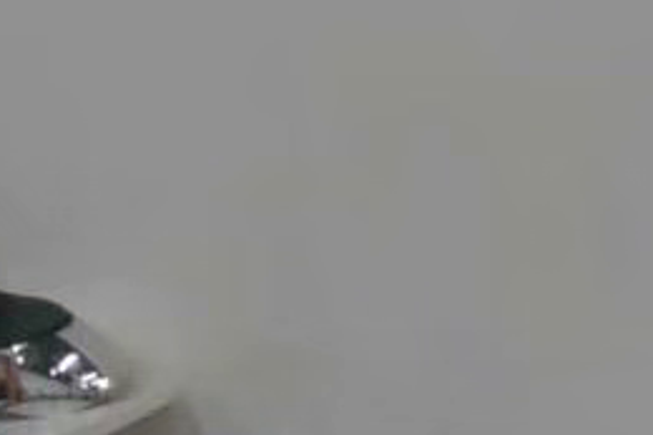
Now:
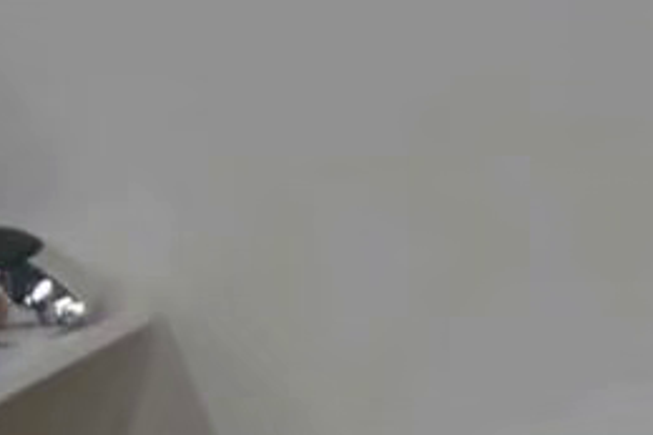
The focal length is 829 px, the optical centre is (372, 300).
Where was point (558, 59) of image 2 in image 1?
[593, 164]
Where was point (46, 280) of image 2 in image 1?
[73, 353]
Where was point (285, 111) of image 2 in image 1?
[320, 200]
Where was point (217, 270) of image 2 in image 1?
[243, 351]
